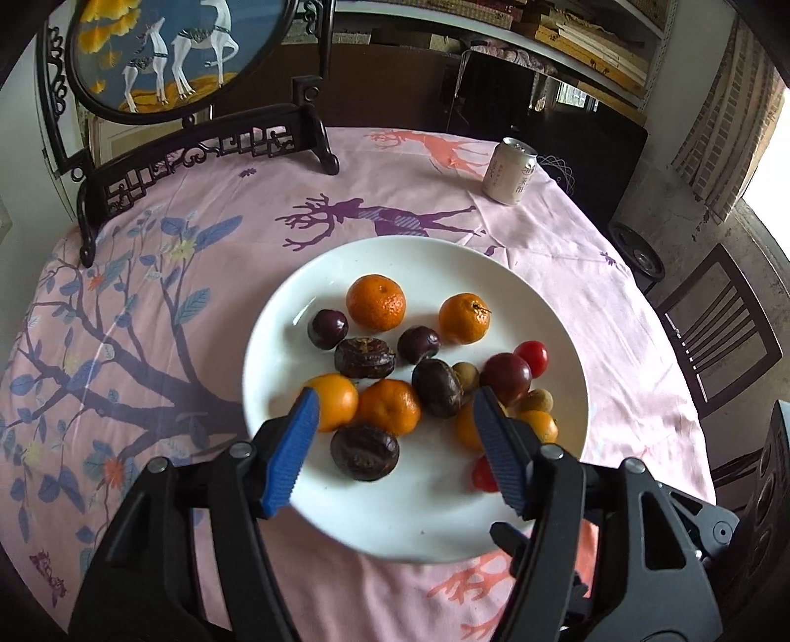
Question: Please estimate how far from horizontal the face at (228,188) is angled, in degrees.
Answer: 0

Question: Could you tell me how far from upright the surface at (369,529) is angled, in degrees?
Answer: 35

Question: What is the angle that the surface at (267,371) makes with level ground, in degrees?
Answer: 50

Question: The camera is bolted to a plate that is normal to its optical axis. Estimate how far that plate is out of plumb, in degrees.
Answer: 55

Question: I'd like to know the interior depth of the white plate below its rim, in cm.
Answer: 3.0

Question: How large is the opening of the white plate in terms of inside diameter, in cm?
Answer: 24.2

